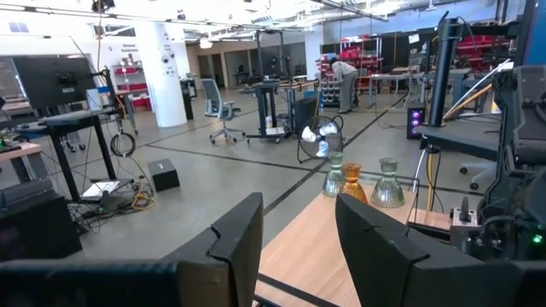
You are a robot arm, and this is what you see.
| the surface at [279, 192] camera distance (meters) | 2.91 |
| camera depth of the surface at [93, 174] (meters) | 3.52 |
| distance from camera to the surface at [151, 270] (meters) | 0.04 |
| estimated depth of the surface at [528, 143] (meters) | 0.40 |
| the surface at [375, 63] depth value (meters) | 5.71 |
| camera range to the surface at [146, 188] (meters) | 3.22 |
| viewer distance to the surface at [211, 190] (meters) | 3.11 |
